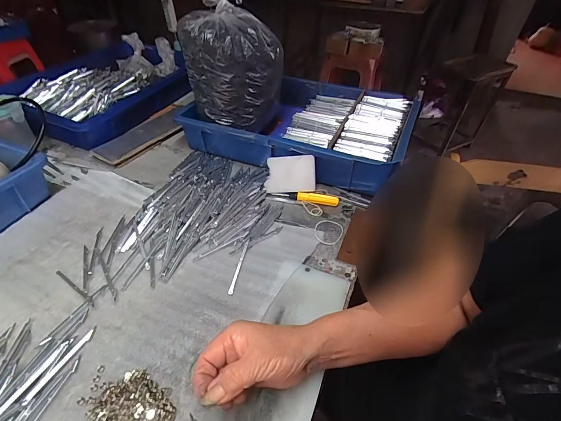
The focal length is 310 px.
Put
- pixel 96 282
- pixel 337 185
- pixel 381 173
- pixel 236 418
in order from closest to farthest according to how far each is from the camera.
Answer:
pixel 236 418
pixel 96 282
pixel 381 173
pixel 337 185

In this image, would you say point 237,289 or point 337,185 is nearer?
point 237,289

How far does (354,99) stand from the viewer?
68.1 centimetres

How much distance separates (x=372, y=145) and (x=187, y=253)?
1.146ft

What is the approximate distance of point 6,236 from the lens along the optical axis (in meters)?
0.450

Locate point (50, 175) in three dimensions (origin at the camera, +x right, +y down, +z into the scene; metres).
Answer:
(-0.422, -0.063, 0.560)

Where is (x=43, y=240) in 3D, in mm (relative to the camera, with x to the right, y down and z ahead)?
(-350, 44, 449)

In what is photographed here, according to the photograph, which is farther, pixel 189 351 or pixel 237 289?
pixel 237 289

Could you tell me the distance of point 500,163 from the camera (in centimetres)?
77.1

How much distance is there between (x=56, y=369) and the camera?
0.320 m

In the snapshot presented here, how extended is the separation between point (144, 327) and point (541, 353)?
36.3 cm

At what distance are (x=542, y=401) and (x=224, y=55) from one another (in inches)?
21.76

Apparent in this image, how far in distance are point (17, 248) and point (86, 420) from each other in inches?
11.06

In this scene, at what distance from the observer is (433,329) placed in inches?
12.58

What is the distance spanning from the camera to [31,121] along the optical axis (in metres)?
0.590

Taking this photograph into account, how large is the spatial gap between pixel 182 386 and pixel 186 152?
0.455m

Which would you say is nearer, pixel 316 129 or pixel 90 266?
pixel 90 266

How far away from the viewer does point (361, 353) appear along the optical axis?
30.8cm

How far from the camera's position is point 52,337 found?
1.133ft

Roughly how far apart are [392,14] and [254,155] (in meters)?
1.186

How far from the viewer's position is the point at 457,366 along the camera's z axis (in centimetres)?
26.6

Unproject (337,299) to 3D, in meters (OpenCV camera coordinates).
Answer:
(0.070, 0.110, 0.389)

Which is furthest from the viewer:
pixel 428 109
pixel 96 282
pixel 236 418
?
pixel 428 109
